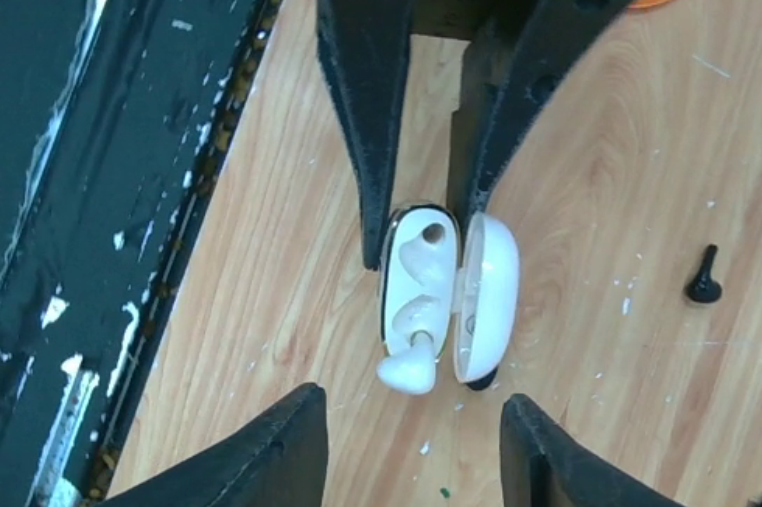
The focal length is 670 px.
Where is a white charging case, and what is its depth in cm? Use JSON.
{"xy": [437, 288], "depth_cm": 21.0}
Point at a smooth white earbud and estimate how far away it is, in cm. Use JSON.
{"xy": [405, 370], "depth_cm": 20.1}
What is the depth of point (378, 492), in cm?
33.2
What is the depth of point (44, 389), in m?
0.310
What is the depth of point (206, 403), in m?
0.319
